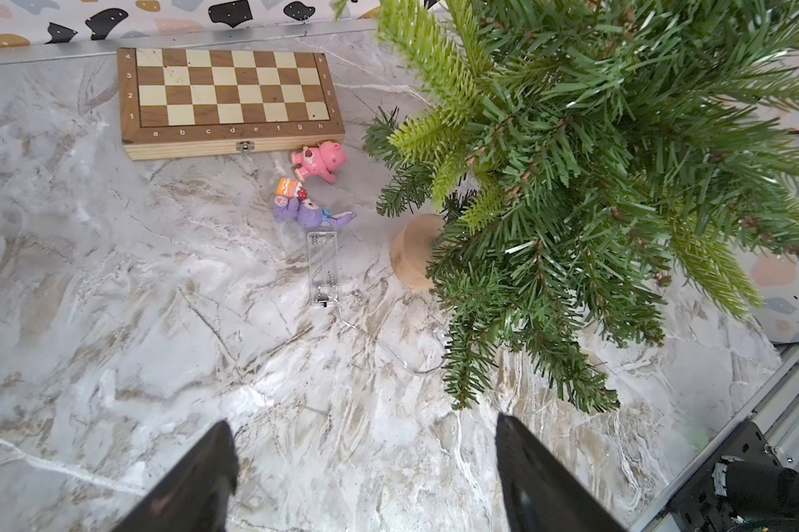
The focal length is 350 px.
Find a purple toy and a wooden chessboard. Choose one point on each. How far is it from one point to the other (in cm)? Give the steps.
Purple toy: at (303, 209), depth: about 38.5 cm
Wooden chessboard: at (203, 101), depth: about 39.3 cm
Difference in the image plane: about 16.2 cm
Depth difference = 39.3 - 38.5 = 0.8 cm
Distance = sqrt(difference in the image plane^2 + depth difference^2) = sqrt(16.2^2 + 0.8^2) = 16.2 cm
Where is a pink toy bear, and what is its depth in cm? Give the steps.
Pixel: (317, 162)
Edges: (295, 171), (347, 158)
Size in the image = sqrt((347 - 295)^2 + (171 - 158)^2) = 54 px
Physical size: about 6.5 cm
Depth = focal length * physical size / size in the image = 350 * 6.5 / 54 = 42.1 cm
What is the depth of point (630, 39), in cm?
12.9
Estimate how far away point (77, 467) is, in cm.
28.5
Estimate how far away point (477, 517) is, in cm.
35.5
